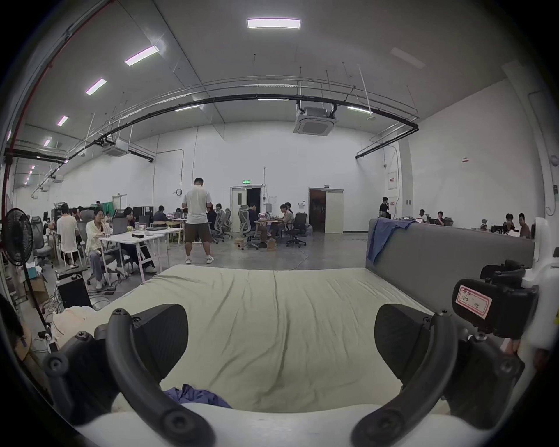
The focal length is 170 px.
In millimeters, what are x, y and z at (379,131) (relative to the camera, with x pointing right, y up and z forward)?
(5032, 4677, 6578)

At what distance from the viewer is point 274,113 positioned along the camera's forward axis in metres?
6.309

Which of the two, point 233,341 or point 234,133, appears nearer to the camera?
point 233,341

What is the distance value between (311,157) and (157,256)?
23.744ft

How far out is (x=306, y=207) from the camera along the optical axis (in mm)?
7431

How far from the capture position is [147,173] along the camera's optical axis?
22.659 ft

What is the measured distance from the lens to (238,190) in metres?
7.270

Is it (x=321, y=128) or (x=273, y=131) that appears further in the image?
(x=273, y=131)

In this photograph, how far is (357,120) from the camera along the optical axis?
6.018 meters

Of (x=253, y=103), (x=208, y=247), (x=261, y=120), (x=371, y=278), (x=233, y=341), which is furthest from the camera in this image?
(x=261, y=120)

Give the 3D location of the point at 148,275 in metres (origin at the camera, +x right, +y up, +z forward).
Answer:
(-2.150, -0.845, 2.085)

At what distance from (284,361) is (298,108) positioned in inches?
179.76

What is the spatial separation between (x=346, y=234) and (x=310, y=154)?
404.8 cm

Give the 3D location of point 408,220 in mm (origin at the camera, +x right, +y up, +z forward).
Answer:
(941, 24, 977)

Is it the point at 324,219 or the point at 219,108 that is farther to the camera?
the point at 324,219

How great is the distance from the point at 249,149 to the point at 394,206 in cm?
739.5

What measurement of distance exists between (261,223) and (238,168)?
3898mm

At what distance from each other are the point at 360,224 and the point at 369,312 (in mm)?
7632

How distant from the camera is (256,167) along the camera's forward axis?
23.667 ft

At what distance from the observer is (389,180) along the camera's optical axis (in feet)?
22.954

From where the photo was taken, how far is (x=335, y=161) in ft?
23.923

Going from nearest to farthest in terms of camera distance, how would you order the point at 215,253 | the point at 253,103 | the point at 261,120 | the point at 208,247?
the point at 208,247
the point at 215,253
the point at 253,103
the point at 261,120

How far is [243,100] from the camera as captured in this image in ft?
16.992
